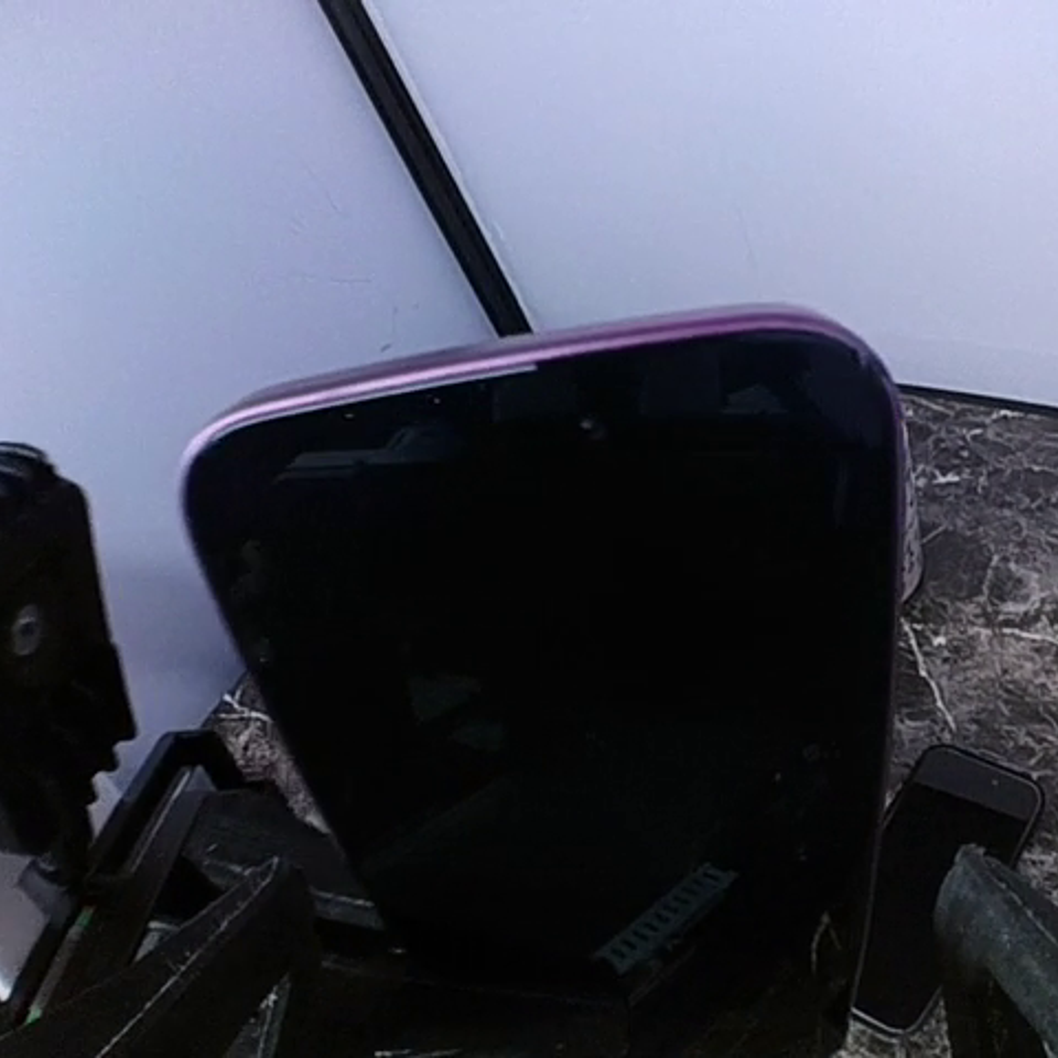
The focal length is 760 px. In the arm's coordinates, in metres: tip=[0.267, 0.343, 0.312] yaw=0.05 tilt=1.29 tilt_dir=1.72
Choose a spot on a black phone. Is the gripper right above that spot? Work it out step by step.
Black phone: at (585, 664)
Where the gripper would land: (630, 914)
Error right in the picture ≈ 0.010 m, ignoring height (the point only appears left of the landing spot because of the viewpoint)
Error up in the picture ≈ 0.014 m
Picture right, in the arm's axes = (cos(yaw), sin(yaw)) = (cos(0.05), sin(0.05)) = (0.999, 0.050)
Picture up, in the arm's axes = (-sin(yaw), cos(yaw)) = (-0.050, 0.999)
Move = error right × picture right + error up × picture up = 0.010 × (0.999, 0.050) + 0.014 × (-0.050, 0.999) = (0.009, 0.014) m
Goal = tip + move = (0.267, 0.343) + (0.009, 0.014) = (0.276, 0.357) m
Length of the move = √(0.009² + 0.014²) = 0.017 m
Lined up (within 0.02 m)? 0.017 < 0.02, so yes
